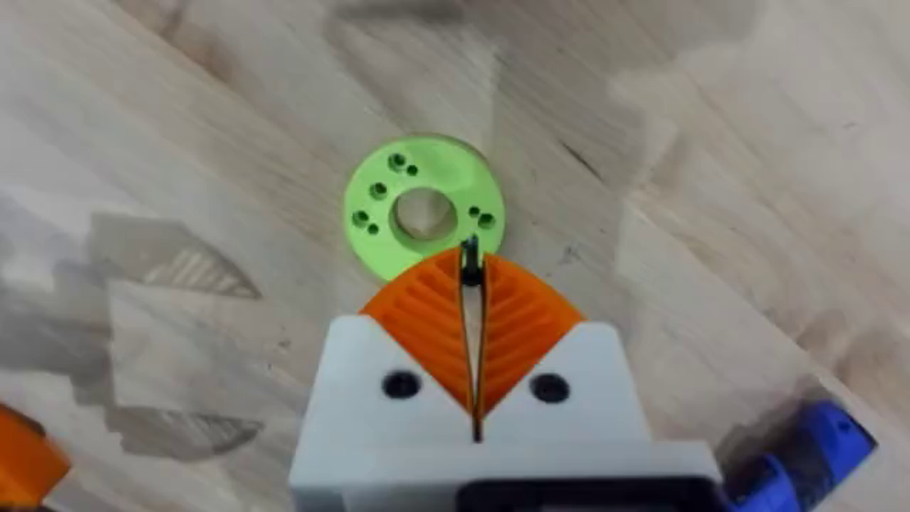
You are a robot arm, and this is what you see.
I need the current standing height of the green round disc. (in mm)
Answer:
19 mm
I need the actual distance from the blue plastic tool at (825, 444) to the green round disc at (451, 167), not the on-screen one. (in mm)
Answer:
281 mm
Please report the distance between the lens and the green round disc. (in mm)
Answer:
270 mm
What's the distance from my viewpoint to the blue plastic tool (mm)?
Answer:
315 mm
